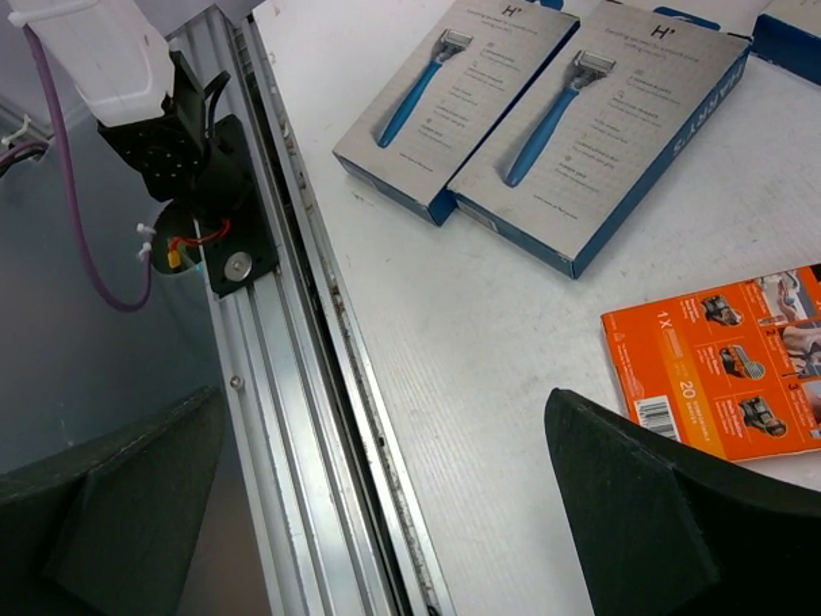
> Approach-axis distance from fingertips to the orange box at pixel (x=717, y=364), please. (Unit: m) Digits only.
0.092
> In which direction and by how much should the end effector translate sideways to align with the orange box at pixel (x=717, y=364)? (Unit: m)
right: 0.190
